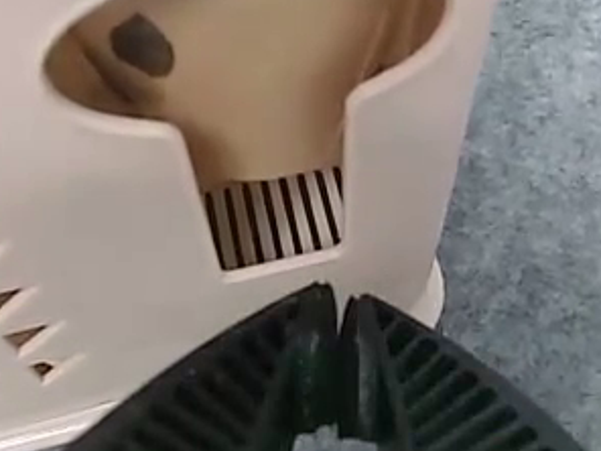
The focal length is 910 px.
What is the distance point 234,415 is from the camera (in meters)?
0.11

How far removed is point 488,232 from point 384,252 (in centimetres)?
6.1

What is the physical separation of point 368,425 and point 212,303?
61 millimetres

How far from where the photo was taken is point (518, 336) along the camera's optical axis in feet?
0.70

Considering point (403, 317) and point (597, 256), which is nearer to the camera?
point (403, 317)

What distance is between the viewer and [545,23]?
0.25 meters

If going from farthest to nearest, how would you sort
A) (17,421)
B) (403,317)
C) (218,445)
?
(17,421)
(403,317)
(218,445)

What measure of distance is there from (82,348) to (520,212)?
4.33 inches

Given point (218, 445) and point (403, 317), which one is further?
point (403, 317)

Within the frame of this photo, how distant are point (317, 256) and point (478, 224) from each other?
2.87 inches

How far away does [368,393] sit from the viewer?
0.394ft

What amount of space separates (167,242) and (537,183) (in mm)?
116

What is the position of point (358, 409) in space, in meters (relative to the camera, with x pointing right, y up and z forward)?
(0.008, -0.024, 0.122)

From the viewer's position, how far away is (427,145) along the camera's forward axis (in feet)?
0.46

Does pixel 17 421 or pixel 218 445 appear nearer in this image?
pixel 218 445

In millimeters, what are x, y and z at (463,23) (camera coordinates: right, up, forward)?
(21, 26, 115)

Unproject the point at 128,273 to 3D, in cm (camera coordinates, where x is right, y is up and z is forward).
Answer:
(-2.8, -0.8, 15.6)

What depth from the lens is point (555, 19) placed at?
254 millimetres

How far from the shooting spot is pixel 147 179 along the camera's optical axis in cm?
13.2

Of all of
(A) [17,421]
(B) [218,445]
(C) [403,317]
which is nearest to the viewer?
(B) [218,445]

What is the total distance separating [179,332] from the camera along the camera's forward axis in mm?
184

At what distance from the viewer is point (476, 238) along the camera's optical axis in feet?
0.74
